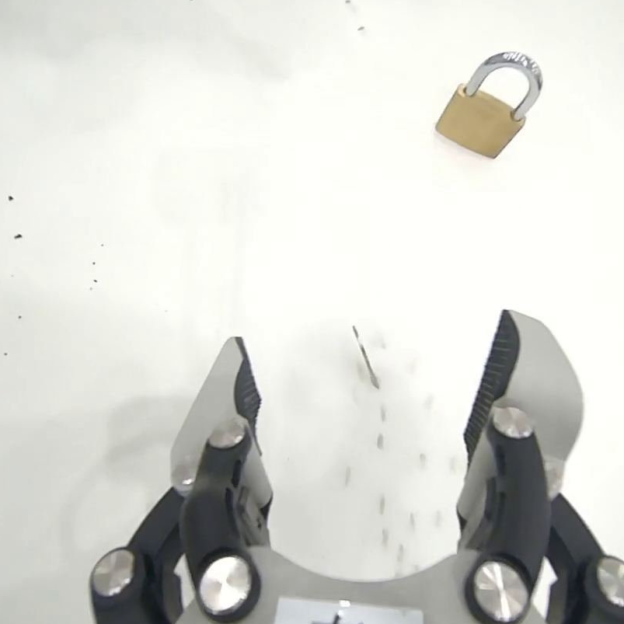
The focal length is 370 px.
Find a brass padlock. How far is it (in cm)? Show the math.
Location: (478, 121)
Edge pixels: (466, 147), (520, 54)
Size in the image = √((520 − 466)² + (147 − 54)²) = 108 px
True size ≈ 5.7 cm
Distance from the camera = focal length × true size / size in the image = 370 × 5.7 / 108 = 19.5 cm
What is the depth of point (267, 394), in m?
0.18
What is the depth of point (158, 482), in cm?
16.1
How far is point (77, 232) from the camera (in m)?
0.18
